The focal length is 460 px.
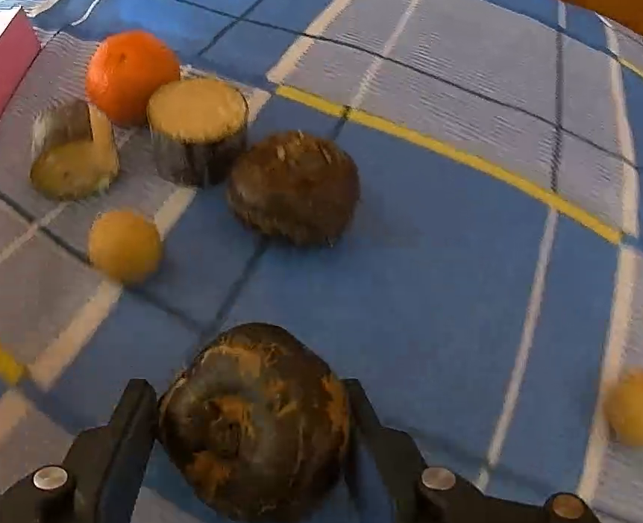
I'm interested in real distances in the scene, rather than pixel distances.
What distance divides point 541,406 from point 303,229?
97mm

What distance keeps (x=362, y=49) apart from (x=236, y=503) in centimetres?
20.4

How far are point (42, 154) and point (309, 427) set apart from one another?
123mm

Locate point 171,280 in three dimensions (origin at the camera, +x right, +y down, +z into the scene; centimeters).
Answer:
(-4.9, 0.6, 14.4)

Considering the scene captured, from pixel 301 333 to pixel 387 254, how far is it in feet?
0.13

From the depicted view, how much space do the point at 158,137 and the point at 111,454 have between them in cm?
10.7

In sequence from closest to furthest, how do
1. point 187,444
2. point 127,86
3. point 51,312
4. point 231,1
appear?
point 187,444 → point 51,312 → point 127,86 → point 231,1

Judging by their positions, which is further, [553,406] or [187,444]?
[553,406]

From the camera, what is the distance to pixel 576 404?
0.13m

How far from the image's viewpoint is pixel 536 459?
12.3 centimetres

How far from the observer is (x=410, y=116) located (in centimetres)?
18.9

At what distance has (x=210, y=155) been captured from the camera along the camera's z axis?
0.15 meters

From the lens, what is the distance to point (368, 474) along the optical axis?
0.09 meters

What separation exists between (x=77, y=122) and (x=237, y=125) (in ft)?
0.18

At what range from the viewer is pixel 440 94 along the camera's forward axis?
0.650 feet

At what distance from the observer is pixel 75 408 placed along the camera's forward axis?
0.385 ft

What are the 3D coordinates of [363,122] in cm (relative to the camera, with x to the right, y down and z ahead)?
(1.9, -5.7, 18.5)

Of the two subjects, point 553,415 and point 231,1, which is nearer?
point 553,415

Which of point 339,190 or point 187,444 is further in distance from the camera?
point 339,190

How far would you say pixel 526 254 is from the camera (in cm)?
15.9

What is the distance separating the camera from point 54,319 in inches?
5.08

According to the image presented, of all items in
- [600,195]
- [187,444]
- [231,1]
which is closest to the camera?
[187,444]

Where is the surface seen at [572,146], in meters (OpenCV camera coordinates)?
(0.120, -0.053, 0.189)
